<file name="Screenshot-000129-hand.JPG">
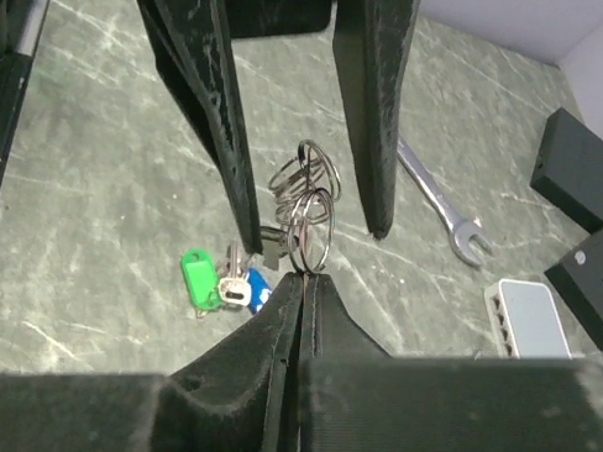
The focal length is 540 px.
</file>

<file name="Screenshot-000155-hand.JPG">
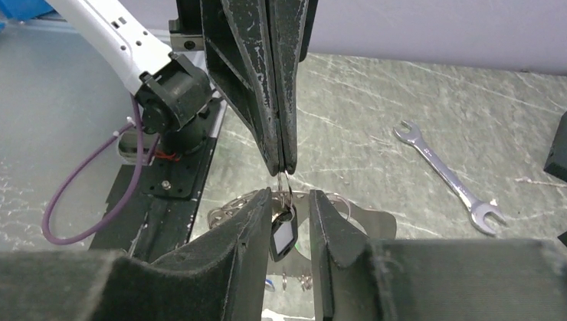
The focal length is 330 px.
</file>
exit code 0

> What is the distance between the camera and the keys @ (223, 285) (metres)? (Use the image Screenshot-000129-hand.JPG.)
0.402 m
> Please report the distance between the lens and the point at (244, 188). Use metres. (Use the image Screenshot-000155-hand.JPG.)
0.494 m
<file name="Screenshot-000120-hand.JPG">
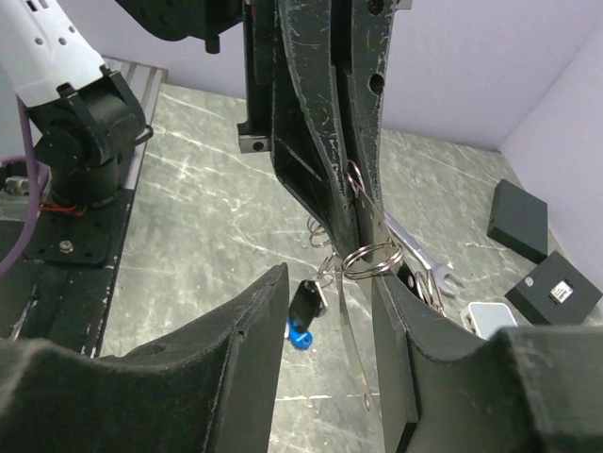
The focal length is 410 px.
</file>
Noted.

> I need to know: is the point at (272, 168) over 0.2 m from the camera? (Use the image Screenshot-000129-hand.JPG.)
yes
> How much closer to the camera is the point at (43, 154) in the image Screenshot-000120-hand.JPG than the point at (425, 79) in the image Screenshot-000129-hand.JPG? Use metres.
0.240 m
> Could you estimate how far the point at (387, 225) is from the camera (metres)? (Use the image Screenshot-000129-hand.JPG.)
0.149 m
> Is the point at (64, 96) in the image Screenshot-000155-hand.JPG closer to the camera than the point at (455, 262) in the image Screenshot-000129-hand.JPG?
no
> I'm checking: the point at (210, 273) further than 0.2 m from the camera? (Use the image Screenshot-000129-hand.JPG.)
yes
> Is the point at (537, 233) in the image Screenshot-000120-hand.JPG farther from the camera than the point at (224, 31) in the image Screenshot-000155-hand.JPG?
yes
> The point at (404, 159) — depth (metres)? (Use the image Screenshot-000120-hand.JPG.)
0.734 m
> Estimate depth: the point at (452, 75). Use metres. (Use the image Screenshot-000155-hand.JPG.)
0.650 m
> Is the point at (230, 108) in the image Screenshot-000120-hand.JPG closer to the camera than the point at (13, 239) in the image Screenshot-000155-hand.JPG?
no
